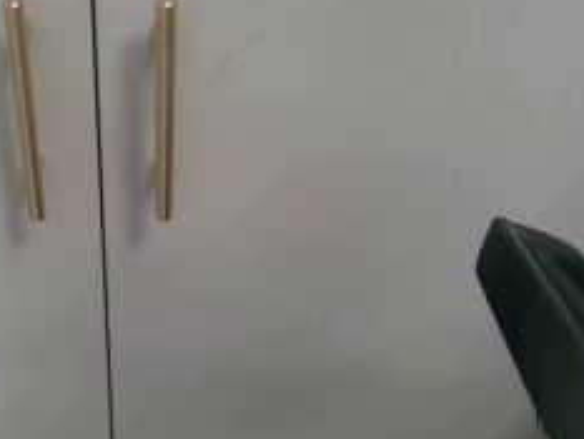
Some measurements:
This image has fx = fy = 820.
How far away does the spot at 542,84 sit from the point where this was shot in metres? Number only.
Answer:
0.538
Which is the more faraway one, the spot at 261,169 or the spot at 449,359?
Answer:
spot at 449,359
Can you tell me whether the spot at 156,339 or the spot at 224,194 is closer to the camera?
Answer:
spot at 224,194
Straight-line distance, the spot at 449,359 to the spot at 199,282 in metres? Number only.
Answer:
0.233
how far away is the spot at 542,84 from the spot at 131,264
Measure in metres. Number only.
Answer:
0.285
If I'm looking through this camera, how far away is the spot at 199,282 in metres? Number only.
Answer:
0.597
How distant is the spot at 156,339 from the spot at 224,194 in metres? Number only.
Answer:
0.151
From the camera's point of view, is the spot at 131,264 more than 0.9 meters away?
Answer:
Nope
